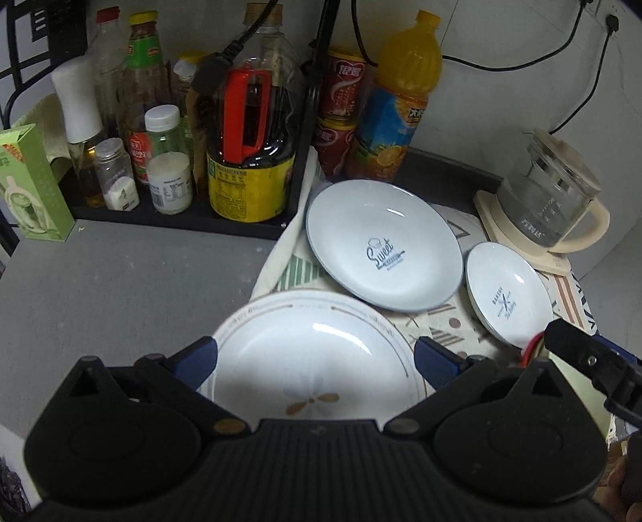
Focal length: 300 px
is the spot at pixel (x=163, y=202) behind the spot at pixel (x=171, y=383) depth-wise Yes.
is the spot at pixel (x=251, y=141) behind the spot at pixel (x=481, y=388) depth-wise Yes.
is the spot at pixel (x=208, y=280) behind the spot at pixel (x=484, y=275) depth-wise No.
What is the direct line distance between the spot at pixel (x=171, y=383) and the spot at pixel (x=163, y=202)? 0.319m.
